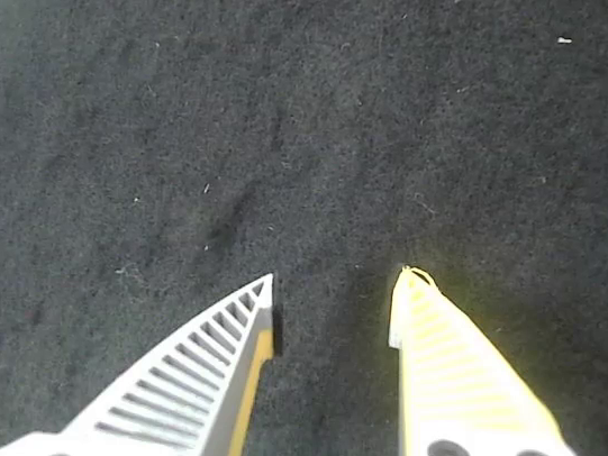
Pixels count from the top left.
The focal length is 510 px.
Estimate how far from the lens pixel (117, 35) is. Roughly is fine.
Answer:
I'd say 18 centimeters.
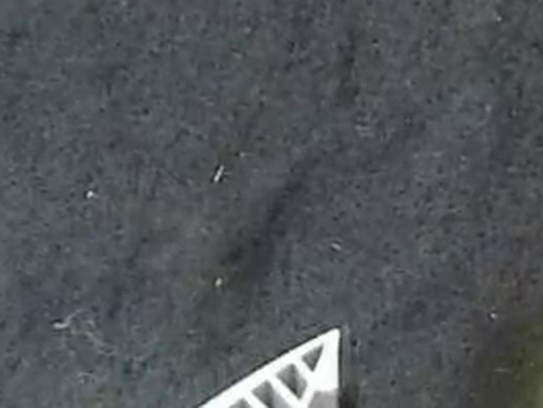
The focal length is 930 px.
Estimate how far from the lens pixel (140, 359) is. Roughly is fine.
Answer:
I'd say 16 centimeters.
